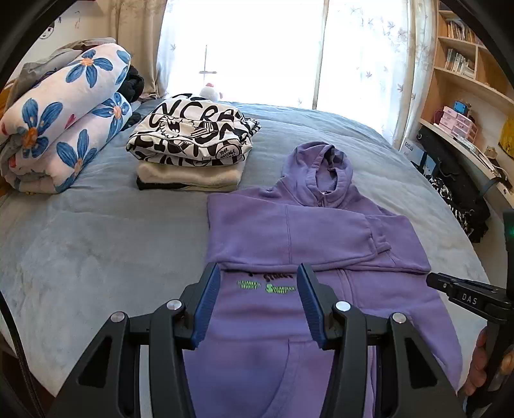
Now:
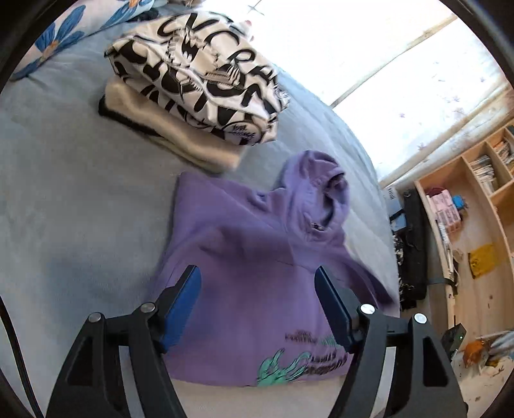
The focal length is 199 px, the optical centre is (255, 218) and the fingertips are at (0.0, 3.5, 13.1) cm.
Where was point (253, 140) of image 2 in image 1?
[237, 154]
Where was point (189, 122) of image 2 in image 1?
[196, 165]
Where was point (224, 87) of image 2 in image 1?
[205, 135]
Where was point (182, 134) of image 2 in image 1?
[197, 176]
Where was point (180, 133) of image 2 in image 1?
[196, 176]
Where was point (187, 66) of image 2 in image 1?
[178, 135]
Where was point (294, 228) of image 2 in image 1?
[307, 199]
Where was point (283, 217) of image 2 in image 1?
[293, 195]
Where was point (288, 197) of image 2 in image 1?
[291, 181]
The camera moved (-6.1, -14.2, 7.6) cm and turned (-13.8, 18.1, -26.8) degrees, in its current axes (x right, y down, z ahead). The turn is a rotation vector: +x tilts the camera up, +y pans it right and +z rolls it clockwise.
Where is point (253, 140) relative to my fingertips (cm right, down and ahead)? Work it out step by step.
In image 1: (237, 154)
Lens distortion: small
Without the rotation = (237, 154) rotated by (13.8, -18.1, 26.8) degrees = (216, 73)
Disparity in y = 73 - 140 = -67 px
Pixels from centre = 73 - 218 = -145 px
Depth = (focal length × move down - pixels from centre × move ahead) / disparity = (199 × (-14.2) - (-145) × 7.6) / (-67) = (-2825.8 - (-1102)) / (-67) = -1723.8 / (-67) = 25.7 cm
Right of the camera ≈ -0.3 cm
Down from the camera ≈ -10.7 cm
From the fingertips = (right, down, depth) - fingertips = (-0.3, -10.7, 25.7) - (0.0, 3.5, 13.1) = (-0.3, -14.2, 12.6) cm
Would the fingertips close on that exact spot? no
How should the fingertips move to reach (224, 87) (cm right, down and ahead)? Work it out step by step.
In image 1: (205, 135)
Lens distortion: too large to triangulate
Estimated depth ≈ 23.9 cm
Right of the camera ≈ -4.5 cm
Down from the camera ≈ -19.0 cm
From the fingertips = (right, down, depth) - fingertips = (-4.5, -19.0, 23.9) - (0.0, 3.5, 13.1) = (-4.5, -22.5, 10.8) cm
Would the fingertips close on that exact spot? no
